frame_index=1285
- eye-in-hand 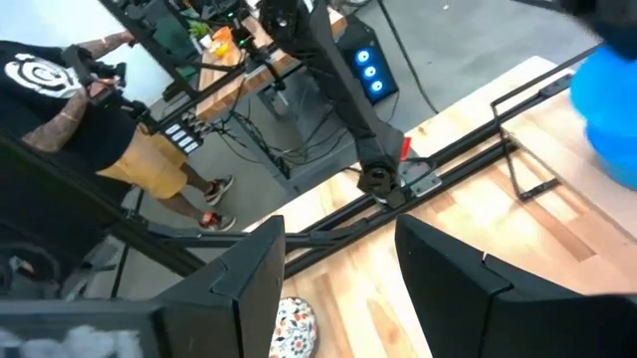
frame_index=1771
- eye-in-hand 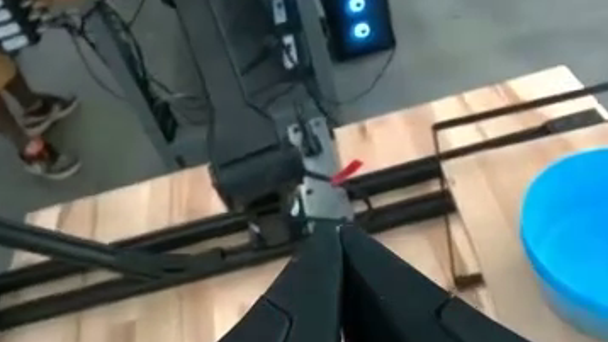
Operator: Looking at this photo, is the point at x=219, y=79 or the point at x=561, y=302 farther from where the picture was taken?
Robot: the point at x=219, y=79
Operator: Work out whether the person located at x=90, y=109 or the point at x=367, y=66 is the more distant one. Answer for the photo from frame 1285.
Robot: the point at x=367, y=66
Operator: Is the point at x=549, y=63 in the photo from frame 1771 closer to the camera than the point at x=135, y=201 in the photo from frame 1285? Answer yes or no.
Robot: yes
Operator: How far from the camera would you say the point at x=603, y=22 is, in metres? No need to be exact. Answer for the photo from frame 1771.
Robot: around 2.2 metres
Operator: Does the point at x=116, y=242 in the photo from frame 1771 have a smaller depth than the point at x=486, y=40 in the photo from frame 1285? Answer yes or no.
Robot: yes
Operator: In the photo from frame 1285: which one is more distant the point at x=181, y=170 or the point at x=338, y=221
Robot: the point at x=181, y=170
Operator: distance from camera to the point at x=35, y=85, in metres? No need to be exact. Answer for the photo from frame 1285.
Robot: around 1.2 metres
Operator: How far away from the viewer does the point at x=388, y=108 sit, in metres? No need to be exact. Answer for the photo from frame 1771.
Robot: around 2.1 metres
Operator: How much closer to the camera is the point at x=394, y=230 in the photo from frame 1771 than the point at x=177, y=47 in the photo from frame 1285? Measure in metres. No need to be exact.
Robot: 1.4 metres
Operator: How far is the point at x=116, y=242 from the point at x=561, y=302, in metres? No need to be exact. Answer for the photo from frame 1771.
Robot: around 0.5 metres
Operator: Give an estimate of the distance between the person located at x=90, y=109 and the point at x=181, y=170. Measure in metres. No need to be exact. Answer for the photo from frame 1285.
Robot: around 0.7 metres
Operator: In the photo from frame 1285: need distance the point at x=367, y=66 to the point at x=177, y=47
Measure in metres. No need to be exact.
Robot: around 1.2 metres
